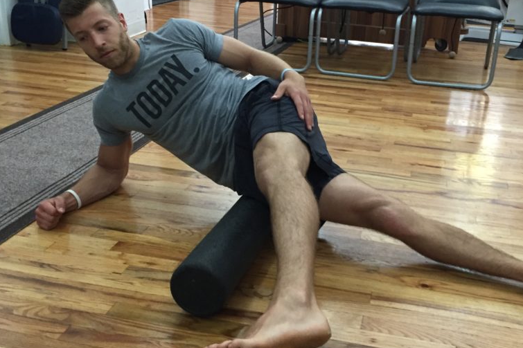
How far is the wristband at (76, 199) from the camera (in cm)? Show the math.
Edge pixels: (69, 188), (81, 207)
Real size: about 7.8 cm
Size in pixels = sqrt((81 - 69)^2 + (207 - 188)^2) = 22 px
Focal length: about 590 px
Depth = focal length * real size / size in pixels = 590 * 7.8 / 22 = 209.2 cm
